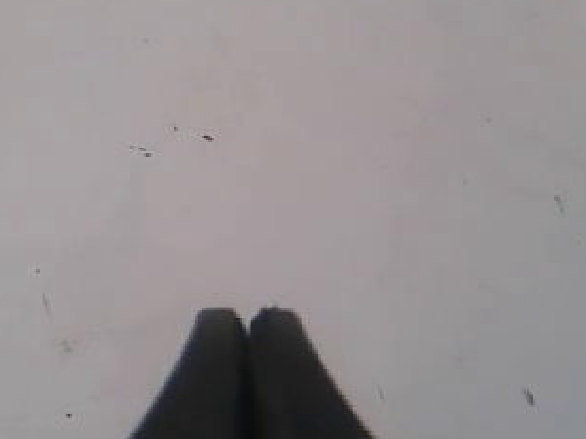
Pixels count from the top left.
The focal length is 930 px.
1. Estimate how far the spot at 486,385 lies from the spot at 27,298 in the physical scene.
Somewhere around 13.5cm.
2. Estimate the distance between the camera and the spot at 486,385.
Looks like 27.2cm.
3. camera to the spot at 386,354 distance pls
27.5cm from the camera.
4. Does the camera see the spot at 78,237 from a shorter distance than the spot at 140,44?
Yep.
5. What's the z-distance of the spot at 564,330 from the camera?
It's roughly 28.6cm from the lens.
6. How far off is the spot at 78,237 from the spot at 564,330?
It's about 15.0cm.
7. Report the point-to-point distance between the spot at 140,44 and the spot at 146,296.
I'd say 12.1cm.
